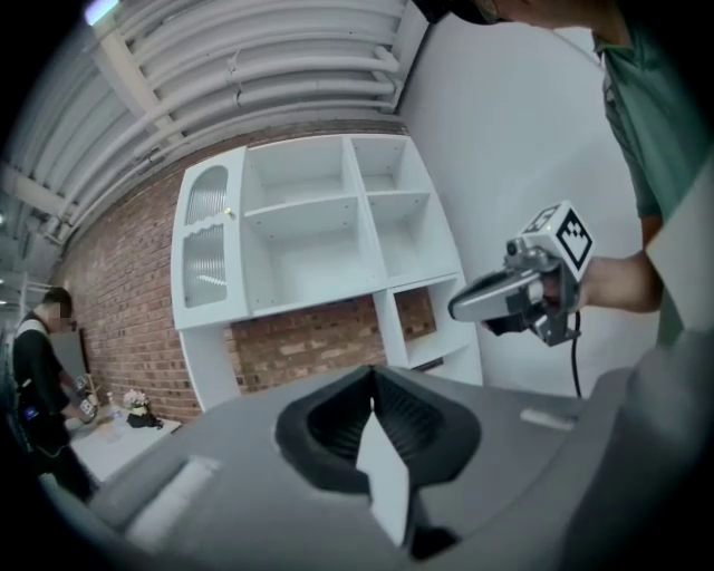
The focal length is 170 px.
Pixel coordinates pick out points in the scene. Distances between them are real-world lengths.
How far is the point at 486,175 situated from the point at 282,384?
1.438m

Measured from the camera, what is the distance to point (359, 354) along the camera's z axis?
0.777 metres

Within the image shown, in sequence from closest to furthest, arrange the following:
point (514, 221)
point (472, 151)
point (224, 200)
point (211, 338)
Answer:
point (224, 200) → point (211, 338) → point (514, 221) → point (472, 151)

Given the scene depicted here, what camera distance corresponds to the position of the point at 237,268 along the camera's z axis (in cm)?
42.6

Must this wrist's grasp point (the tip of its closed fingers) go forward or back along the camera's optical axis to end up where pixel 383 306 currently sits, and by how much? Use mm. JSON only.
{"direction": "forward", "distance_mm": 487}

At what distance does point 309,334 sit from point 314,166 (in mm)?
801

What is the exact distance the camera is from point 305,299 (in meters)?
0.703

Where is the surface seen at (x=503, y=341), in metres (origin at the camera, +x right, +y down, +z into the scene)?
(0.773, 0.338, 0.745)

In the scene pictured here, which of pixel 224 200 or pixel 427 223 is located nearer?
pixel 224 200

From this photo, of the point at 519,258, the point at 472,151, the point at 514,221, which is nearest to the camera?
the point at 519,258

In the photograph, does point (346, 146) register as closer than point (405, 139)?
Yes

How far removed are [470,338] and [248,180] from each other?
103.9cm

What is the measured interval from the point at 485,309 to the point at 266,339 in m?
0.851

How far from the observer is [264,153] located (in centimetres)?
54.0

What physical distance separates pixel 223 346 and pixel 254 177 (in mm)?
748

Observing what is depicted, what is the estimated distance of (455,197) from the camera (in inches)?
35.25

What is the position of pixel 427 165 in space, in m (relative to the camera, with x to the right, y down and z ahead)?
(0.460, -0.831, 1.033)

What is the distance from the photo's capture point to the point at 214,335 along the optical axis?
0.551 meters

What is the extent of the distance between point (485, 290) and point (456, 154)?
1.051 m

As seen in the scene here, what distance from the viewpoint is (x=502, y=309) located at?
14.5cm

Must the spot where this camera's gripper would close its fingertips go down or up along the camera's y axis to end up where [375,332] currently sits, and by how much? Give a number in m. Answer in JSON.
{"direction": "down", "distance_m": 0.202}

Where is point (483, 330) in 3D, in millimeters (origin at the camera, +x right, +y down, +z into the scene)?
(732, 305, 884)

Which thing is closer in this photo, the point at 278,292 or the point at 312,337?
the point at 278,292

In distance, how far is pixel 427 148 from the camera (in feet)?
3.184

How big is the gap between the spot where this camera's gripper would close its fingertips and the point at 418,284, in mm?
454

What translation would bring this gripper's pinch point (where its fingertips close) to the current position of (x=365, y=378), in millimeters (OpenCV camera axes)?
(-7, 8, -13)

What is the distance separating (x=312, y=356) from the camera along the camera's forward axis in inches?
29.11
